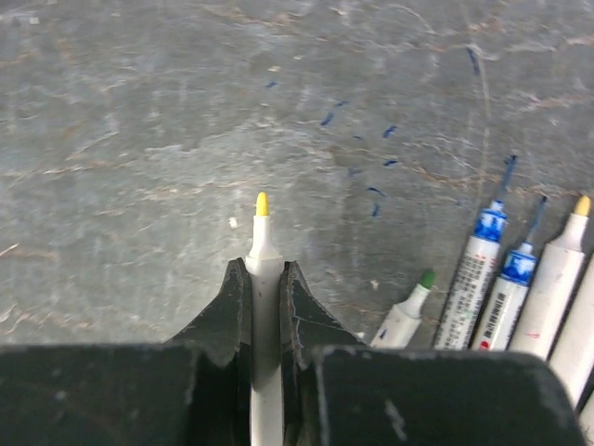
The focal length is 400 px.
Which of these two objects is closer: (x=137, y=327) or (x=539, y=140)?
(x=539, y=140)

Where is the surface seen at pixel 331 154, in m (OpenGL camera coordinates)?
(0.015, 0.031, -0.183)

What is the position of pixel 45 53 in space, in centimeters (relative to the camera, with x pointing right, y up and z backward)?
(-14.2, 9.5, -21.6)

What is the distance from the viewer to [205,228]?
199 millimetres

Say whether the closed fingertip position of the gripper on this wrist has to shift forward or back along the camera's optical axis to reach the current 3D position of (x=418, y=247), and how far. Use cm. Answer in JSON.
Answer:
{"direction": "forward", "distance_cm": 2.7}

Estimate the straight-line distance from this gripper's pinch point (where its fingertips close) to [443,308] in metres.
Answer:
0.080

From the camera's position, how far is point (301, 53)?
18.4cm

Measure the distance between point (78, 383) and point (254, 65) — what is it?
0.181 metres

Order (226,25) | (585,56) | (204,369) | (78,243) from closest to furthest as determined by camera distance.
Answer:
1. (204,369)
2. (585,56)
3. (226,25)
4. (78,243)

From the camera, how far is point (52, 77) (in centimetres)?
21.6

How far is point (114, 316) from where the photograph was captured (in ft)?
0.701

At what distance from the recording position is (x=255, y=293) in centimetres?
11.2

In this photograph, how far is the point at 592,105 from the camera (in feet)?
0.523

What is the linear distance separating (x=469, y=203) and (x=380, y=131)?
48 mm

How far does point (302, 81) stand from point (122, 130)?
0.323 ft

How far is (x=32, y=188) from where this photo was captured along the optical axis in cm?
22.2

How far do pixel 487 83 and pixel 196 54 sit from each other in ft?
0.436

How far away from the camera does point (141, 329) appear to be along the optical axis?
21.0 cm

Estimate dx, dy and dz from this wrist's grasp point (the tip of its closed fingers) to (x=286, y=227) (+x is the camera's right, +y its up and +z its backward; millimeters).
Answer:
(5, 15, -40)

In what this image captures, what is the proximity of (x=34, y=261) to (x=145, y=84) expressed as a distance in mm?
123

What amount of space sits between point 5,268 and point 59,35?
0.140 metres

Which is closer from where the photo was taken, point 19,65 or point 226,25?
point 226,25

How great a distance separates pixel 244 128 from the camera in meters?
0.192

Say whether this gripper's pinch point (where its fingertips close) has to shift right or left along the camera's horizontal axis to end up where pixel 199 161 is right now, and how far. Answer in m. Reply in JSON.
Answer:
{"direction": "left", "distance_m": 0.039}

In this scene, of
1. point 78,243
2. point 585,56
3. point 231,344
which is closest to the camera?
point 231,344

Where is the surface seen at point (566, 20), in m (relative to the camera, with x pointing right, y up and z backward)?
(0.104, 0.078, -0.160)

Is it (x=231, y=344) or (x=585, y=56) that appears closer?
(x=231, y=344)
